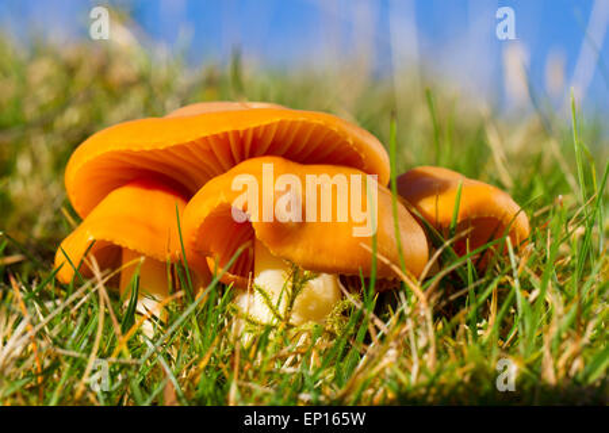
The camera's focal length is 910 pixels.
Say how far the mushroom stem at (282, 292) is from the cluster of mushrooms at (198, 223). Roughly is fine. 2 centimeters
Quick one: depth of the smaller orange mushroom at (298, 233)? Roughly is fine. 16 centimeters
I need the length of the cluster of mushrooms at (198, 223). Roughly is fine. 9 centimeters
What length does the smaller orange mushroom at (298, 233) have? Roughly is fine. 4 centimeters
